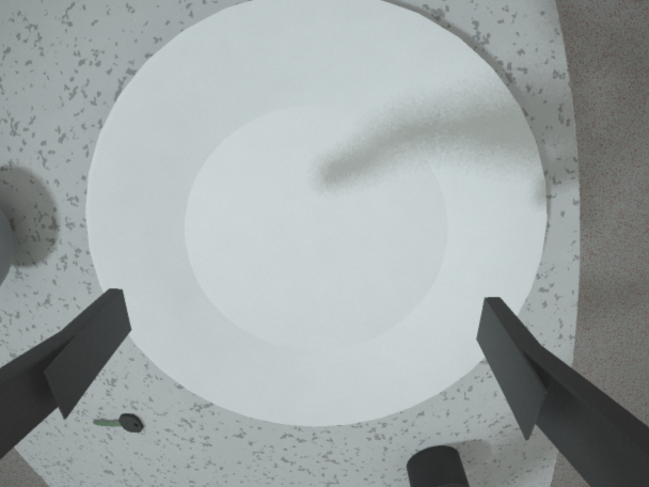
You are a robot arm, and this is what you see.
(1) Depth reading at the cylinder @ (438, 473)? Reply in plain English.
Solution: The cylinder @ (438, 473) sits about 0.262 metres away.
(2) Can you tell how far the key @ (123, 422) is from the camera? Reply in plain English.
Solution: I'd estimate 0.270 metres.
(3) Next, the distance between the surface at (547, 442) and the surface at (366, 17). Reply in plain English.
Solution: Somewhere around 0.353 metres.
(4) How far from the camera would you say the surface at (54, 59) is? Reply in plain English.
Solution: It's 0.174 metres away.
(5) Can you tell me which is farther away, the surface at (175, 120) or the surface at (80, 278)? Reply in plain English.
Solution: That's the surface at (80, 278).
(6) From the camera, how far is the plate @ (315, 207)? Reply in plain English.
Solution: Somewhere near 0.206 metres.
